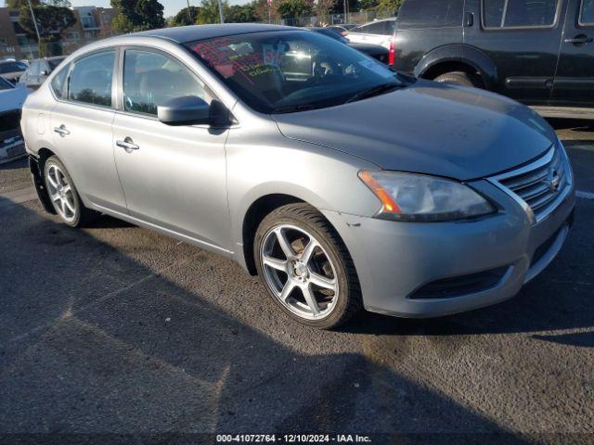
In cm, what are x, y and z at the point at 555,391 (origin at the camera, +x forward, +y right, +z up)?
(236, 119, -78)

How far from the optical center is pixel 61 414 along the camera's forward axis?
8.20 feet

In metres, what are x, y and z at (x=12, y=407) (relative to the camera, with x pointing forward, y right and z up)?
(2.58, -1.44, -0.94)

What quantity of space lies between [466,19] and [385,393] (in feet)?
18.1

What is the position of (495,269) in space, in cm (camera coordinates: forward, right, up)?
(249, 97, -23)

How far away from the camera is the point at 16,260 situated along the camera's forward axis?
4309 mm

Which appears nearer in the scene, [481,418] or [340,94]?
[481,418]

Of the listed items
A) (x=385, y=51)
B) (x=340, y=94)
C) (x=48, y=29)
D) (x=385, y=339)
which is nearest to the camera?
(x=385, y=339)

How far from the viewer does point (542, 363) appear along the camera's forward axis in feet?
8.34

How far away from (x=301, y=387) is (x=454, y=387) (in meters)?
0.74

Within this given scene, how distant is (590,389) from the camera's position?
7.72 feet

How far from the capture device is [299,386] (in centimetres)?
254

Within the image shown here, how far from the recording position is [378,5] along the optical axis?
5384 cm

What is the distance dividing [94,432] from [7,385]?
73 centimetres

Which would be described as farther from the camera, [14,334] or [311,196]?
[14,334]

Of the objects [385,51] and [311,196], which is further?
[385,51]

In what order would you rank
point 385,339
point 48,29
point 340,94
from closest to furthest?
point 385,339 < point 340,94 < point 48,29

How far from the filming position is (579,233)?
381 centimetres

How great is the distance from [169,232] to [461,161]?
2.13 meters

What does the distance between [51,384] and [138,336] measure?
0.54 metres

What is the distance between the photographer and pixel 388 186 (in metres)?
2.44

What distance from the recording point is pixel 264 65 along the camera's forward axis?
3.42 metres

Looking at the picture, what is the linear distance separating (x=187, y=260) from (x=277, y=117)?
1.59 m
